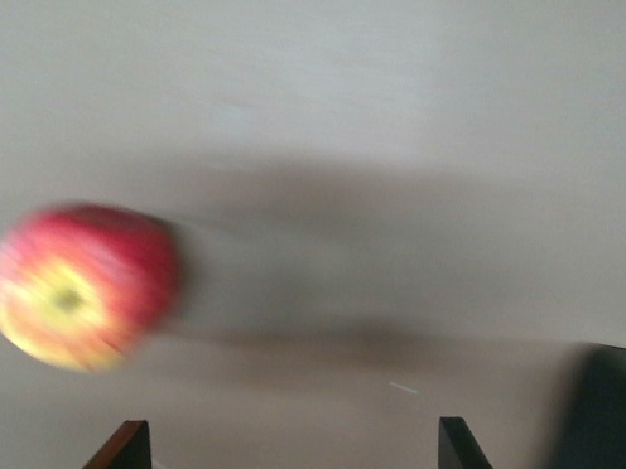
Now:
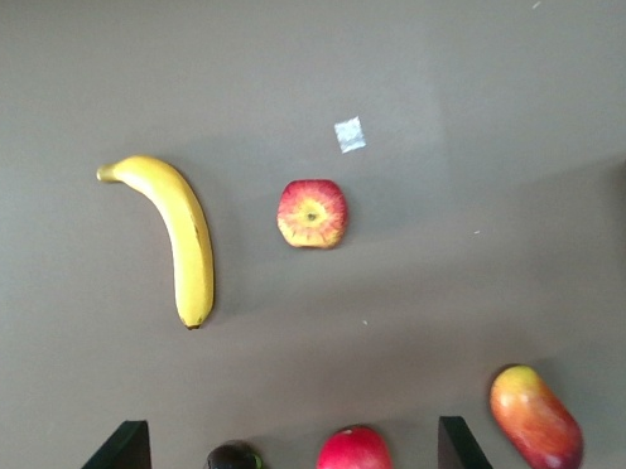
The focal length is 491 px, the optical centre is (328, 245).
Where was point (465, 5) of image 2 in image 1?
out of view
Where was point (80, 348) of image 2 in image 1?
out of view
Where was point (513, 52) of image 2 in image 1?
[587, 93]
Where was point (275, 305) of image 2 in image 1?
[1, 388]
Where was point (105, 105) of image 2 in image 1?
out of view
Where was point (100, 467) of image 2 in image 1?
on the gripper
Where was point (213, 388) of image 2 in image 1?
out of view
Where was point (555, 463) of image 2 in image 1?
out of view
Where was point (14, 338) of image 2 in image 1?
out of view
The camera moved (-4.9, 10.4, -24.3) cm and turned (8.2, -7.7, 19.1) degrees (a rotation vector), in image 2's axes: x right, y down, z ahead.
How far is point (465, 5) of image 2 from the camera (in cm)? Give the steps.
Same point in image 1: out of view, so can't triangulate
Estimated depth ≈ 46.8 cm
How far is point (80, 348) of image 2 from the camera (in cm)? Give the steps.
Same point in image 1: out of view, so can't triangulate
Estimated depth ≈ 53.6 cm
